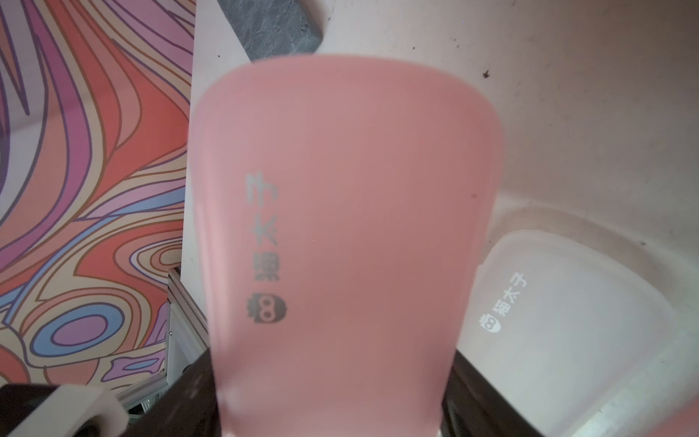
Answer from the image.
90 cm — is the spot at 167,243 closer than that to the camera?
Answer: yes
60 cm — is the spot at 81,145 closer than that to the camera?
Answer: yes
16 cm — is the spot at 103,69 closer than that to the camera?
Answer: no
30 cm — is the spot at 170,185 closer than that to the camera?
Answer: no
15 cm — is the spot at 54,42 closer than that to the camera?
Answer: no
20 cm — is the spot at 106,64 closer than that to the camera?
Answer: no
